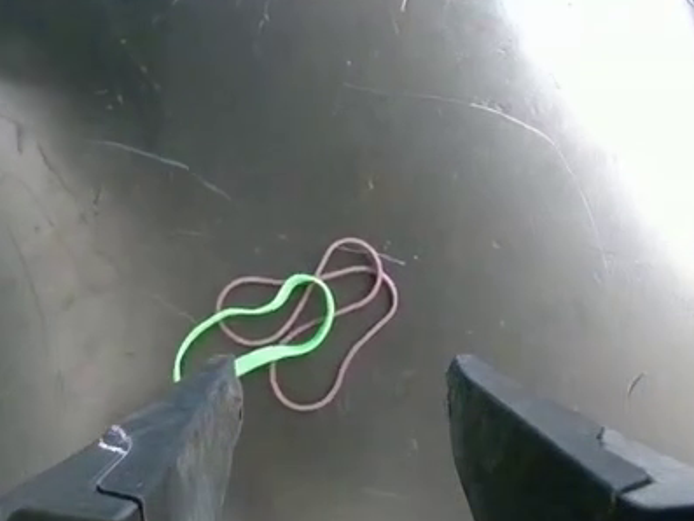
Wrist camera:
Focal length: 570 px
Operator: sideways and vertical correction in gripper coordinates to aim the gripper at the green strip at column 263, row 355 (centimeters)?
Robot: Left by 3 cm, down by 5 cm.
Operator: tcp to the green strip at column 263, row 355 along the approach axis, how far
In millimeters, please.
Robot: 120 mm.
